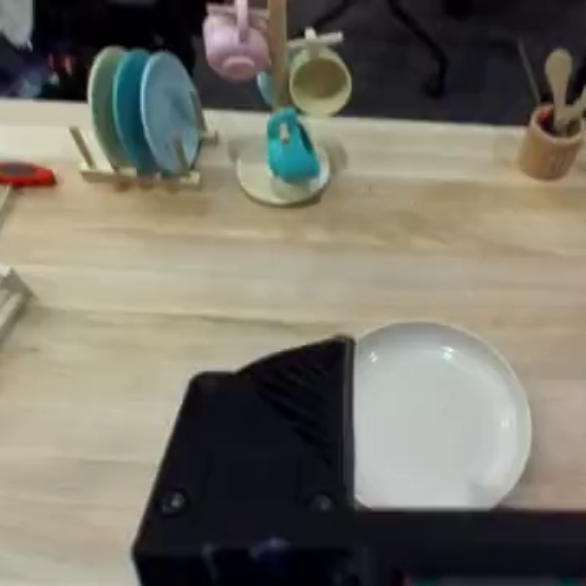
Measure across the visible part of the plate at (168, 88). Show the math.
Physical span: about 11.7 cm
Edge pixels: (162, 52), (176, 173)
Apparent span = sqrt((176 - 162)^2 + (173 - 52)^2) = 122 px
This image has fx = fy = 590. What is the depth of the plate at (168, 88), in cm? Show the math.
Distance = focal length * physical span / apparent span = 590 * 11.7 / 122 = 56.6 cm
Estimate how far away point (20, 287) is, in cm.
54.7
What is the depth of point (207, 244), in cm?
59.8
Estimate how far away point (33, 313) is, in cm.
55.2
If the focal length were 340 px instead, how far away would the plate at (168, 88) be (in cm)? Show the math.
Distance = focal length * physical span / apparent span = 340 * 11.7 / 122 = 32.6 cm
